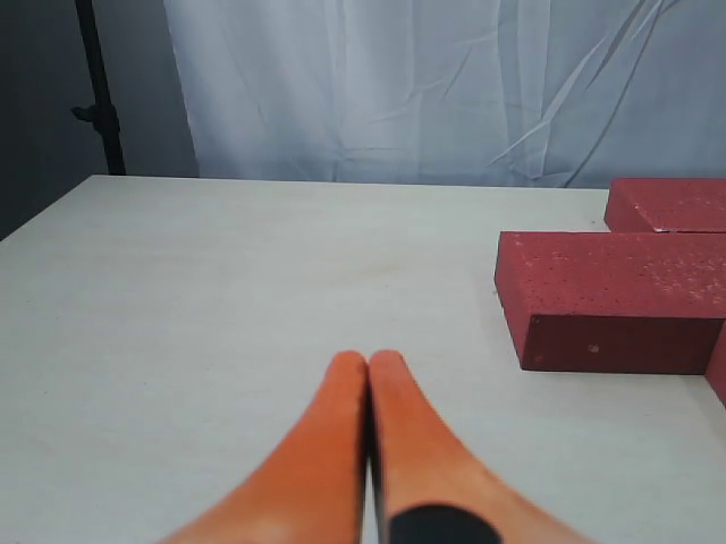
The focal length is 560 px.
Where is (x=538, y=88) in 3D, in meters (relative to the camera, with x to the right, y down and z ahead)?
(0.203, -0.180, 0.642)

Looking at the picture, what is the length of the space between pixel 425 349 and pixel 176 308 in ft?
0.685

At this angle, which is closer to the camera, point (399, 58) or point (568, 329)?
point (568, 329)

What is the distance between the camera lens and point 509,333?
0.434m

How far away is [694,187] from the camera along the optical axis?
556 millimetres

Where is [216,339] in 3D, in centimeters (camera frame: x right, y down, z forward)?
(-11.1, 7.1, 43.1)

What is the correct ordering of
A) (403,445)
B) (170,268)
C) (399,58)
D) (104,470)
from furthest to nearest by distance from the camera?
1. (399,58)
2. (170,268)
3. (104,470)
4. (403,445)

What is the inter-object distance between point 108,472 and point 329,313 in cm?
19.5

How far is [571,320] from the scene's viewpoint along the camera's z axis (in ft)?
1.235

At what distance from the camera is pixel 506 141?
2.215 ft

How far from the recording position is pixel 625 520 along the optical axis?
29.8cm

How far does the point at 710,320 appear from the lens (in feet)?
1.219

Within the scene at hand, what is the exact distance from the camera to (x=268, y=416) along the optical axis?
36.2 centimetres

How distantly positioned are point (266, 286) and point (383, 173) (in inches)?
10.96

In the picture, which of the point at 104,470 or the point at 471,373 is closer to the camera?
the point at 104,470

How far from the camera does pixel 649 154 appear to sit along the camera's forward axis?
2.177ft

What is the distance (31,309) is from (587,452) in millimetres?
433
